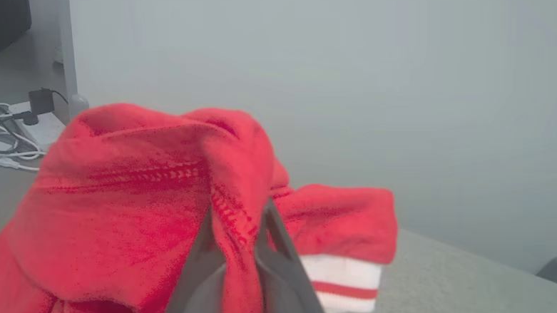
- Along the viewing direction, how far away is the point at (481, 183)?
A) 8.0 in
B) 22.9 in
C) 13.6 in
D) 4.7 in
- B)
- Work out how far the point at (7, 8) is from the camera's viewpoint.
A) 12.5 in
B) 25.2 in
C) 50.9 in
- C)
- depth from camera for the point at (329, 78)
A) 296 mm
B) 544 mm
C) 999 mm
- B)
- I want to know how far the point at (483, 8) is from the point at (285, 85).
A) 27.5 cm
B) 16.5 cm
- A)
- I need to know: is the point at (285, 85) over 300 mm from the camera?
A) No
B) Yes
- B)
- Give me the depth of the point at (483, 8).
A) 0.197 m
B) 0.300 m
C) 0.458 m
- C)
